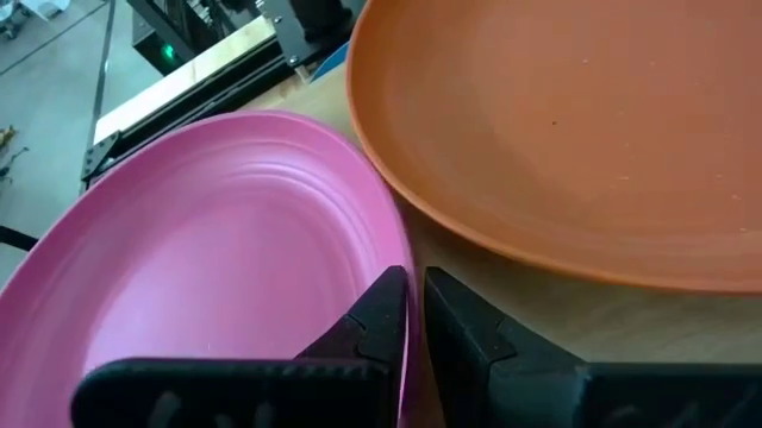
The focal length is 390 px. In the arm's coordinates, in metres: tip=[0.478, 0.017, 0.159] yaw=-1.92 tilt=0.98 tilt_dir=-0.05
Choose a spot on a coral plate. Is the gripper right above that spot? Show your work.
Coral plate: pixel (572, 131)
Going straight down, the gripper lands at: (435, 301)
Error right in the picture ≈ 0.053 m
Error up in the picture ≈ 0.052 m
Picture right, in the arm's axes = (cos(yaw), sin(yaw)) = (cos(-1.92), sin(-1.92)) = (-0.342, -0.940)
Picture up, in the arm's axes = (-sin(yaw), cos(yaw)) = (0.940, -0.342)
Move = error right × picture right + error up × picture up = 0.053 × (-0.342, -0.940) + 0.052 × (0.940, -0.342) = (0.031, -0.068) m
Target = tip + move = (0.478, 0.017) + (0.031, -0.068) = (0.509, -0.051) m
Length of the move = √(0.031² + (-0.068)²) = 0.075 m
Lined up (within 0.02 m)? 0.075 ≥ 0.02, so no
